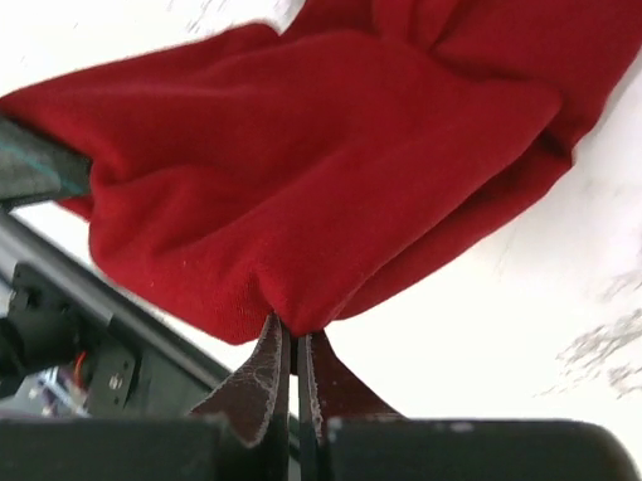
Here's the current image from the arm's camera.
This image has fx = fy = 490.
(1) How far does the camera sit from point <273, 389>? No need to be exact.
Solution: 88 mm
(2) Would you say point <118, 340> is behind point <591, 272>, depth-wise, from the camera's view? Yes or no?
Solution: yes
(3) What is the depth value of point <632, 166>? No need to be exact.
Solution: 251 mm
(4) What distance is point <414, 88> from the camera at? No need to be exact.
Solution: 249 mm
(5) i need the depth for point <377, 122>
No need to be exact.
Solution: 238 mm
